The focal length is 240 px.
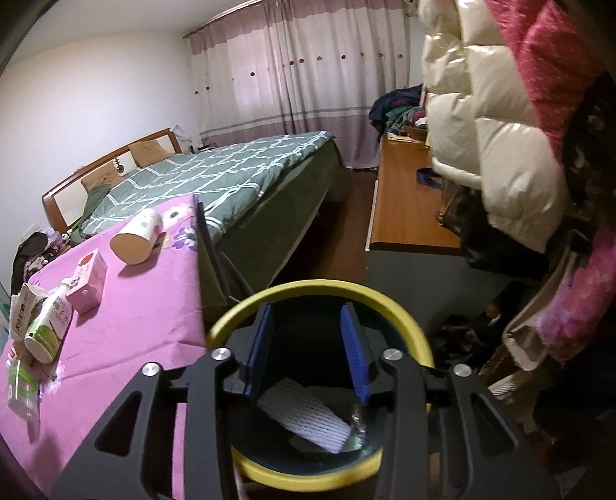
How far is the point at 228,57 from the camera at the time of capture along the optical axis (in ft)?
7.233

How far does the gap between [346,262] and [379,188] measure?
2.227ft

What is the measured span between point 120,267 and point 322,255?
1.275 m

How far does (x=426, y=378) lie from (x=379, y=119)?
217.8 centimetres

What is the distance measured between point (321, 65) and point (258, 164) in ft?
6.166

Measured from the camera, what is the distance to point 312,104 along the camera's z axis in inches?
94.58

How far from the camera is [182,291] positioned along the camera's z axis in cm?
23.6

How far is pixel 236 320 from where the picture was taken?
25.7 centimetres

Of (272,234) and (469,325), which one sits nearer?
(469,325)

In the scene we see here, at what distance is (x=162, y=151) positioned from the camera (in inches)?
86.41

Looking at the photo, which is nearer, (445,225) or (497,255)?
(497,255)

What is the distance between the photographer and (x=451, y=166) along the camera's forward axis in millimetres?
272

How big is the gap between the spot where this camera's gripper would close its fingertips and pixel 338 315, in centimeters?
16.5

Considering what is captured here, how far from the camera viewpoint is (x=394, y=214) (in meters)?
0.636

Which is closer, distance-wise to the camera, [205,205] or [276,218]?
[205,205]

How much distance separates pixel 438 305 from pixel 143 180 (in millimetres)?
2368

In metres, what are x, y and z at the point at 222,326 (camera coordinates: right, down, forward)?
(-0.093, 0.083, 0.245)

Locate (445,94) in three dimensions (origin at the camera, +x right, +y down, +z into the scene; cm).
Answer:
(18.5, -21.0, 22.1)

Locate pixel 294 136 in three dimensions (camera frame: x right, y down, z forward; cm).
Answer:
(-10.1, -103.4, 194.0)

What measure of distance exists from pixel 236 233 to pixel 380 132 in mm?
1771

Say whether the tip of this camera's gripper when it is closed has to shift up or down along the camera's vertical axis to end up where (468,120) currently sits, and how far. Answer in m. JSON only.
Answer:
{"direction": "up", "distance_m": 0.193}

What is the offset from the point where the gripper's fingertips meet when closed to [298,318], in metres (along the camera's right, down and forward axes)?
(-0.010, 0.049, 0.166)

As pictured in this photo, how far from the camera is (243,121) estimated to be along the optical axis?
2.735m

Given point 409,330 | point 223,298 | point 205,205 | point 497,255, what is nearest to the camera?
point 409,330

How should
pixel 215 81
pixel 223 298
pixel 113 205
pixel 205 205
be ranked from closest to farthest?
pixel 223 298 → pixel 205 205 → pixel 113 205 → pixel 215 81

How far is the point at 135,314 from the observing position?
0.212 meters

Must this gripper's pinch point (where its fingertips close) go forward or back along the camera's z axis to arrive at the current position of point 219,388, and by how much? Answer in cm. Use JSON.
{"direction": "back", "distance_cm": 6.8}
